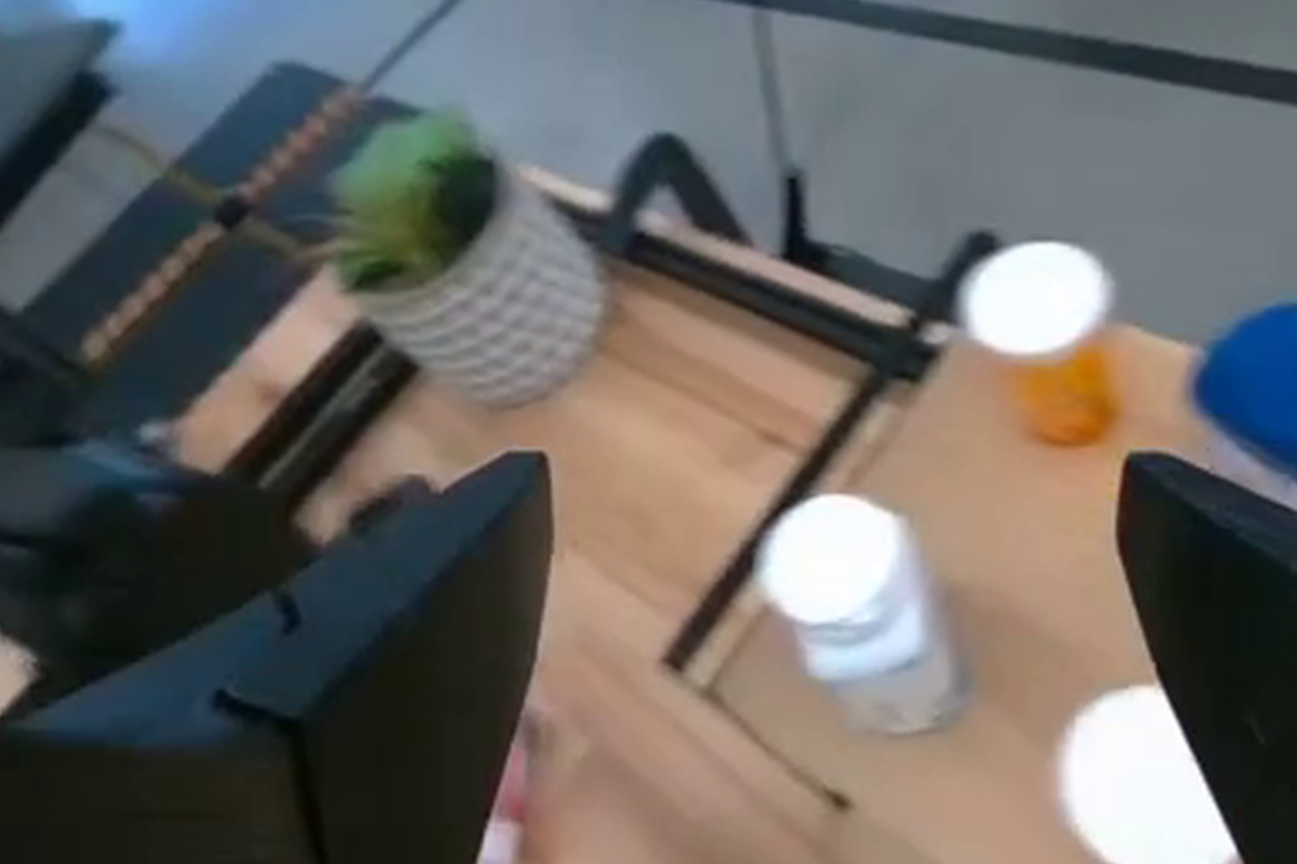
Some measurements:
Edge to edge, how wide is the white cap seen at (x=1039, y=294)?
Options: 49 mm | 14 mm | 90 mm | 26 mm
49 mm
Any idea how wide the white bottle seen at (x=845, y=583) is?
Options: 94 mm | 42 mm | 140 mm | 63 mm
42 mm
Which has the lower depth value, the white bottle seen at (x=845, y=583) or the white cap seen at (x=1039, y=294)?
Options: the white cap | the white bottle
the white bottle
